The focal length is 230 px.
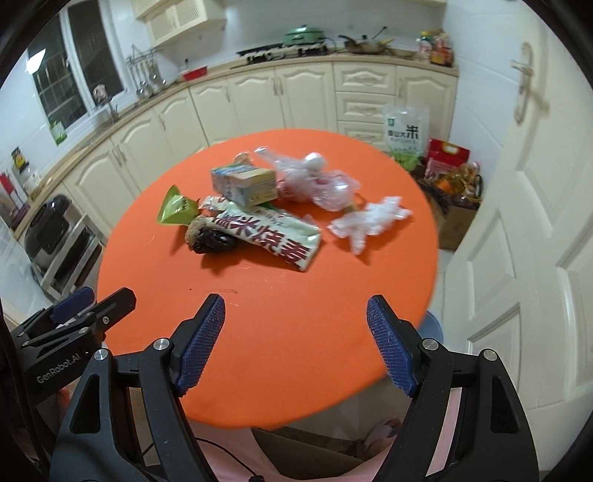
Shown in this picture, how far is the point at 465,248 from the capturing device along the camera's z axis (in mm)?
727

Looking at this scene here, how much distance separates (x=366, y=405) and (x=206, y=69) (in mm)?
2656

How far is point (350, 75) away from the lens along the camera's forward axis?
1.152 metres

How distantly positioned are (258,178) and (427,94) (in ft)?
4.691

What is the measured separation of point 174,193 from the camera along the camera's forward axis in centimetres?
32.1

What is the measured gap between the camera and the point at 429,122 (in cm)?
117.8

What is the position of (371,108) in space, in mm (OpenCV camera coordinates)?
(516, -874, 1276)

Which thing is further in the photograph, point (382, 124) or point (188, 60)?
point (188, 60)

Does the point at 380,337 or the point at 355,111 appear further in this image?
the point at 355,111

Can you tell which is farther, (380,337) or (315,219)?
(315,219)

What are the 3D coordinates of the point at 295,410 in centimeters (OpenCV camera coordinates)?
(0.1, 14.5, 15.7)

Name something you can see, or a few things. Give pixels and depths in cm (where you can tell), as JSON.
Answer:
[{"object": "crumpled white plastic scrap", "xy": [371, 219], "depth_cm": 25.5}, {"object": "clear plastic bag", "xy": [319, 182]}, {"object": "green snack bag", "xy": [176, 210], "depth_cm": 30.2}, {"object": "white door", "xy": [519, 223]}, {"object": "pale blue carton", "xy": [245, 184], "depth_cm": 26.7}]

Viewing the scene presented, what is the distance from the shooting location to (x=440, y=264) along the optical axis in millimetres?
975

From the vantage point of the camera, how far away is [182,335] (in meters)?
0.075

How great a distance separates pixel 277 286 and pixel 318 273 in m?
0.046

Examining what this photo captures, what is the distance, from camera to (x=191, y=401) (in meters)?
0.168

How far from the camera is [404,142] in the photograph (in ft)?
4.191

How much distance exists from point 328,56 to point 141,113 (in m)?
1.354
